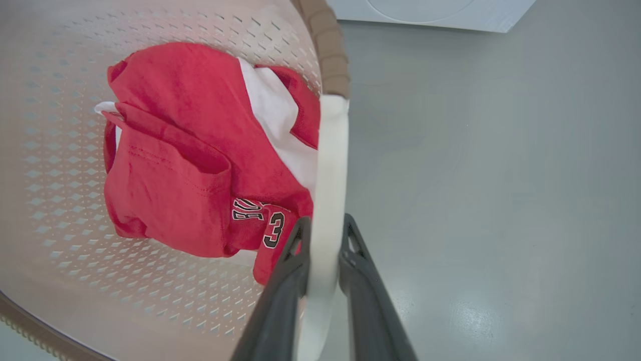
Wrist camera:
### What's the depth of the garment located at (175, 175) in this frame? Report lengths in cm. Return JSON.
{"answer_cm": 16.7}

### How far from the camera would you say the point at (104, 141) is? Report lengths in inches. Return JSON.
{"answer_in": 9.1}

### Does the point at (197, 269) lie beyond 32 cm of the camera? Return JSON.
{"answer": false}

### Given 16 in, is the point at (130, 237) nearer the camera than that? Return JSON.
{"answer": true}

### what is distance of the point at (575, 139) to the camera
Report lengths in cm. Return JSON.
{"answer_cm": 28.9}

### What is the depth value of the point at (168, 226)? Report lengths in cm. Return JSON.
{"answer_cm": 17.8}

